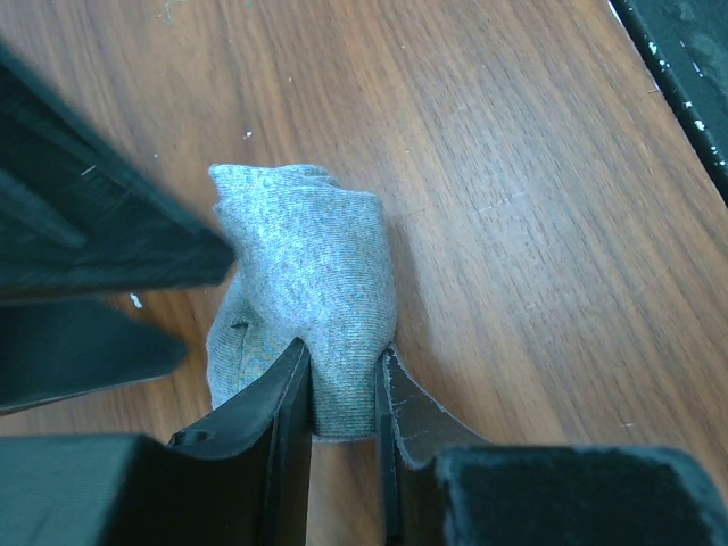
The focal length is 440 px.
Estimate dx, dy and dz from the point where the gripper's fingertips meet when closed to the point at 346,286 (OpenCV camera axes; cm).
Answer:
(0.1, -2.2, -2.1)

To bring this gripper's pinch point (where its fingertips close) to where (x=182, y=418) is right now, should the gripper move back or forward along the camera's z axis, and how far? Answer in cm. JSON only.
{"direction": "forward", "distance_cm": 3.3}

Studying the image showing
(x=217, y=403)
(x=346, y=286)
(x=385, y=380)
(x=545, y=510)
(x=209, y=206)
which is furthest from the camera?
(x=209, y=206)

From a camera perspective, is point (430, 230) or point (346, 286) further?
point (430, 230)

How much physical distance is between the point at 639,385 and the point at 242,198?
0.143m

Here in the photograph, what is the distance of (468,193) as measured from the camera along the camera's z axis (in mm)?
171

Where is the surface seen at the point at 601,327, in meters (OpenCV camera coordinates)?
(0.080, 0.018, 0.153)

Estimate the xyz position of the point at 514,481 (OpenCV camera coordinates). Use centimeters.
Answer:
(1.0, 1.5, 3.2)

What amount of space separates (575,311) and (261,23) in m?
0.186

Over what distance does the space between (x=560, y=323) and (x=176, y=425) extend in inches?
6.12

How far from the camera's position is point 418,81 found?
0.601ft

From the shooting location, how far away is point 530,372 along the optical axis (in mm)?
156

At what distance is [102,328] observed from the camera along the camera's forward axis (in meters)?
0.170

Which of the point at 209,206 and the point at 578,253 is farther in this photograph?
the point at 209,206

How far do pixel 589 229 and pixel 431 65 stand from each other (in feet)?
0.301

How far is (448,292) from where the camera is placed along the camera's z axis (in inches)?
6.55

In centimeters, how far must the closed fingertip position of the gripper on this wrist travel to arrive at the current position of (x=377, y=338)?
2.5

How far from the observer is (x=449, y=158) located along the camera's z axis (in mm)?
175

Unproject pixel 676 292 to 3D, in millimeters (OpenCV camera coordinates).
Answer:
(104, 6, 150)

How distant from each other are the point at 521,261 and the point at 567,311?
24 millimetres

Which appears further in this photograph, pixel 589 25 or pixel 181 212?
pixel 589 25

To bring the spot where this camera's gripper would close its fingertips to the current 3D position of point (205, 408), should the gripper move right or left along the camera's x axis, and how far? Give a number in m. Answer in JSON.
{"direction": "left", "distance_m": 0.059}

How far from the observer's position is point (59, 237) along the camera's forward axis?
0.096 metres

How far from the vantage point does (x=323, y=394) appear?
0.121 m

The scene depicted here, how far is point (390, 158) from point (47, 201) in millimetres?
119

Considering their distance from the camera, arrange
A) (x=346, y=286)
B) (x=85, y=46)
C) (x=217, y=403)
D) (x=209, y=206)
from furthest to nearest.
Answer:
1. (x=85, y=46)
2. (x=209, y=206)
3. (x=217, y=403)
4. (x=346, y=286)

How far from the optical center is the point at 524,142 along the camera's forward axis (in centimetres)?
17.0
